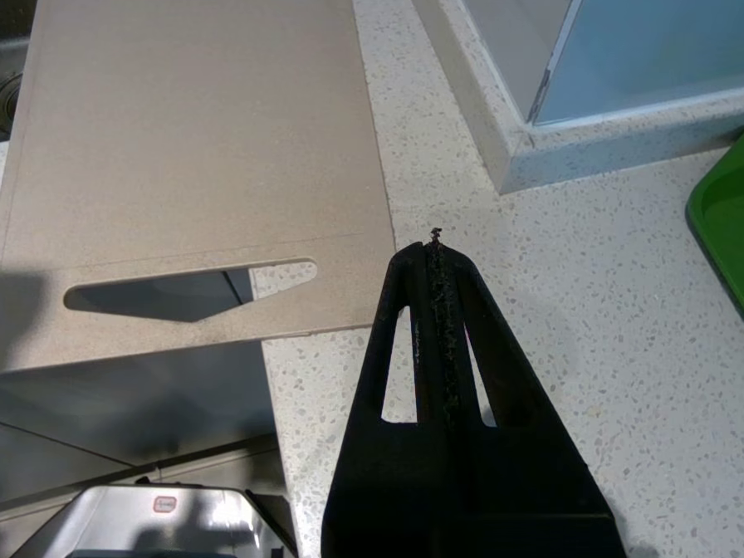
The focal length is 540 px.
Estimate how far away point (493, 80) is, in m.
0.333
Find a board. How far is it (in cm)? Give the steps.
Pixel: (187, 145)
Endpoints: (3, 176), (382, 176)
Apparent size = 382 - 3 = 379 px
True size ≈ 25.5 cm
Distance from the camera = focal length · true size / apparent size = 540 · 25.5 / 379 = 36.3 cm
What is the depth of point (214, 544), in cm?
81.4
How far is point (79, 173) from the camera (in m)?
0.358
